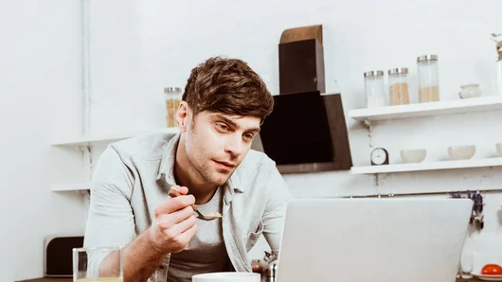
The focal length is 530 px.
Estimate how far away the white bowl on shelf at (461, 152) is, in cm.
293.8
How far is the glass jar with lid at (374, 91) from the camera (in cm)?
312.5
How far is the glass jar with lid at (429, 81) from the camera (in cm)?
302.0
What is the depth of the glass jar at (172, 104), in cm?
350.6
